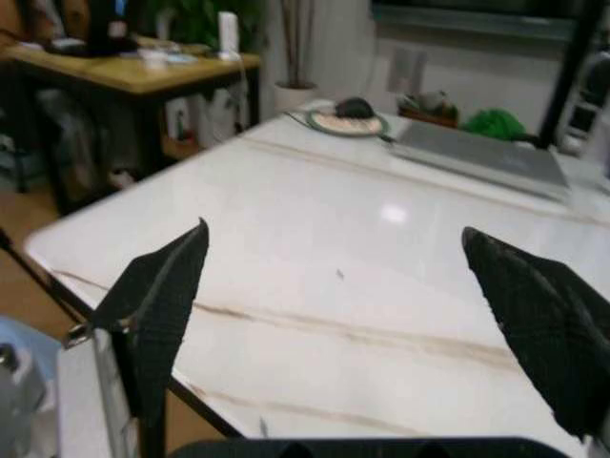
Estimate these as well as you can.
**Question:** How do pixel (x=213, y=23) and pixel (x=384, y=200) compare, which is closer to the camera?
**Answer:** pixel (x=384, y=200)

**Question:** Tell me the distance between the camera and pixel (x=295, y=53). Measure in m.
**Answer:** 2.42

**Question:** How far does the camera sit from pixel (x=431, y=86)? Measure in m.
**Answer:** 2.22

**Question:** Can you tell how far pixel (x=529, y=43) is from the camera? Measure in m.
**Answer:** 1.89

